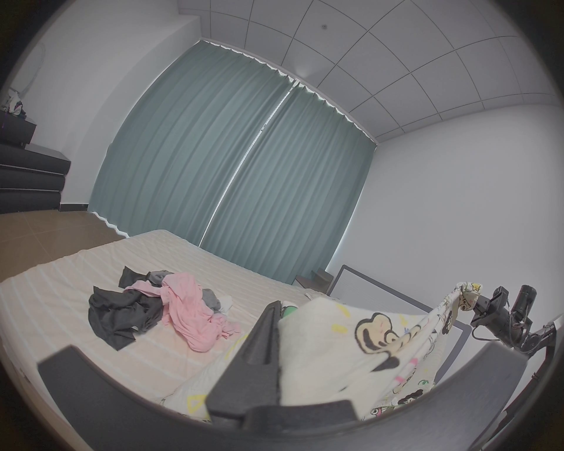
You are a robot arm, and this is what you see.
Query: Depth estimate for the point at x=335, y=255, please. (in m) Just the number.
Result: 2.02
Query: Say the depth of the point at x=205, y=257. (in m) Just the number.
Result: 1.21
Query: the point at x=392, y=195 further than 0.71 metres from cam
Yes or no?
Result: yes
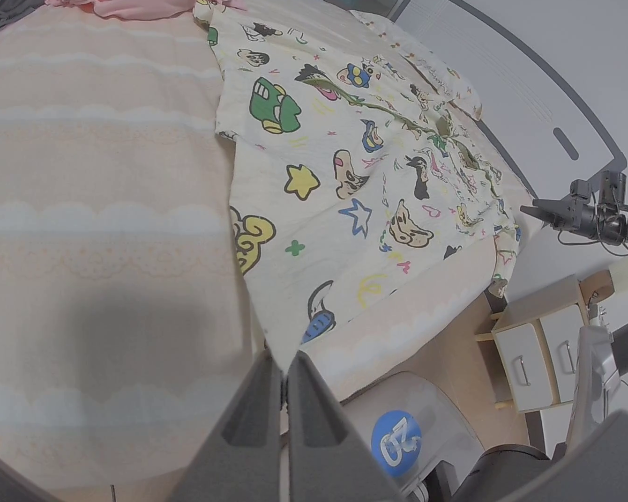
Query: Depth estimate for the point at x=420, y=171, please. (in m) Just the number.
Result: 0.24
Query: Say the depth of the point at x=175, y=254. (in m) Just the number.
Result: 0.09
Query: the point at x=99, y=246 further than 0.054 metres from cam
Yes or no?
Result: yes
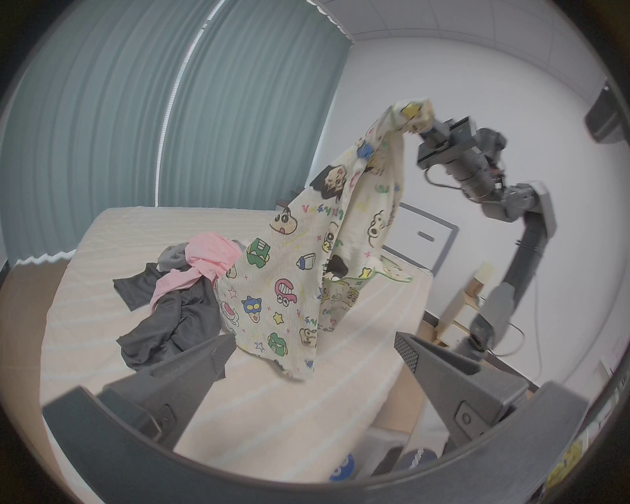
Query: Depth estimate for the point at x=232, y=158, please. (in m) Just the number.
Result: 1.32
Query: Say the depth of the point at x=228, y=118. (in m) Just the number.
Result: 1.10
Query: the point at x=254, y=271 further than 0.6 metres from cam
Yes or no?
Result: no
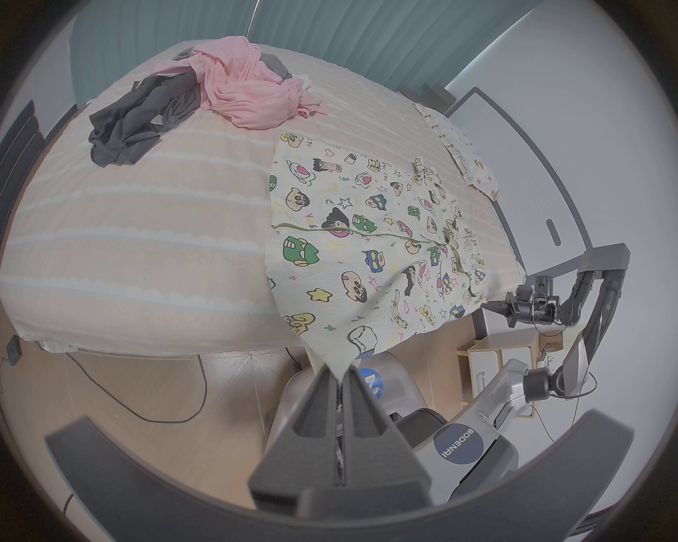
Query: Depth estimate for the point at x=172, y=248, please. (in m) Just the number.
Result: 0.18
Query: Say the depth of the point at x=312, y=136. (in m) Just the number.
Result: 0.36
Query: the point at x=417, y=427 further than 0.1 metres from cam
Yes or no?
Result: yes
